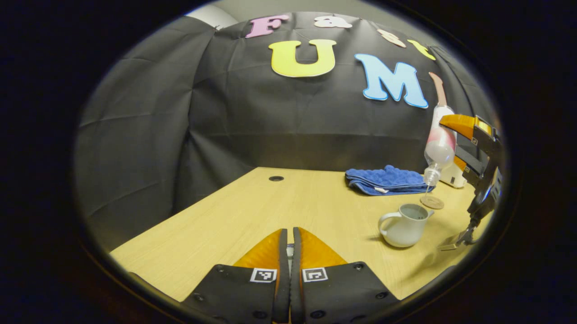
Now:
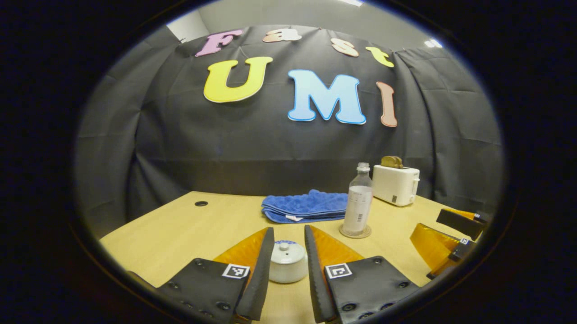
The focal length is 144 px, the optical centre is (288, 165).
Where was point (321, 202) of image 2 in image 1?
[398, 177]
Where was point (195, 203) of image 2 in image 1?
[269, 178]
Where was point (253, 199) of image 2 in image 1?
[329, 173]
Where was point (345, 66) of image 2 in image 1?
[400, 55]
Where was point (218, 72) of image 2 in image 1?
[283, 50]
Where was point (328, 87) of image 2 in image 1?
[393, 72]
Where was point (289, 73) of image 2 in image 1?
[355, 55]
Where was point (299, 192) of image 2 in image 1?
[376, 168]
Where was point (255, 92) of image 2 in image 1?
[330, 69]
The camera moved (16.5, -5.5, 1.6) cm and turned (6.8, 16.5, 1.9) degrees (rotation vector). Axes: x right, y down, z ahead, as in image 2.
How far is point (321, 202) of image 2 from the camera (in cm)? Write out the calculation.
Same point in image 1: (398, 177)
Lens distortion: too large to triangulate
Depth by eye: about 50.8 cm
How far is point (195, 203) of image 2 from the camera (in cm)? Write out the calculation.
Same point in image 1: (269, 178)
Lens distortion: too large to triangulate
Depth by eye: about 50.4 cm
